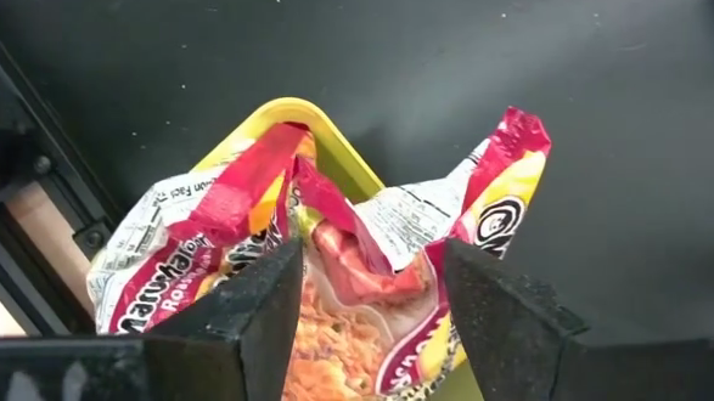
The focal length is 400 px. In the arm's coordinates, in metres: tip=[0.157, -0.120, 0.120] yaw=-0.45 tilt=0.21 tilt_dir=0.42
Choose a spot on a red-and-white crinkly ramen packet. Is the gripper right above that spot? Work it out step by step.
Red-and-white crinkly ramen packet: at (433, 226)
Spot straight below the gripper: (369, 245)
Offset right in the image ~ 0.020 m
Offset up in the image ~ 0.005 m
Image right, in the arm's axes = (cos(yaw), sin(yaw)) = (cos(-0.45), sin(-0.45)) = (0.900, -0.435)
Image up, in the arm's axes = (-sin(yaw), cos(yaw)) = (0.435, 0.900)
Move = offset right * image right + offset up * image up = 0.020 * (0.900, -0.435) + 0.005 * (0.435, 0.900) = (0.020, -0.004) m
New position = tip + move = (0.157, -0.120) + (0.020, -0.004) = (0.177, -0.124) m
Length of the move = sqrt(0.020**2 + (-0.004)**2) = 0.02040 m
Lined up (within 0.02 m)? 0.02040 >= 0.02, so no
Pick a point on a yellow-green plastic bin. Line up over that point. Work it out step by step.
Yellow-green plastic bin: at (333, 147)
Spot straight below the gripper: (369, 245)
Offset right in the image ~ -0.004 m
Offset up in the image ~ 0.025 m
Image right, in the arm's axes = (cos(yaw), sin(yaw)) = (cos(-0.45), sin(-0.45)) = (0.900, -0.435)
Image up, in the arm's axes = (-sin(yaw), cos(yaw)) = (0.435, 0.900)
Move = offset right * image right + offset up * image up = -0.004 * (0.900, -0.435) + 0.025 * (0.435, 0.900) = (0.007, 0.024) m
New position = tip + move = (0.157, -0.120) + (0.007, 0.024) = (0.164, -0.096) m
Length of the move = sqrt(0.007**2 + 0.024**2) = 0.025 m
Lined up already (within 0.02 m)? 0.025 >= 0.02, so no
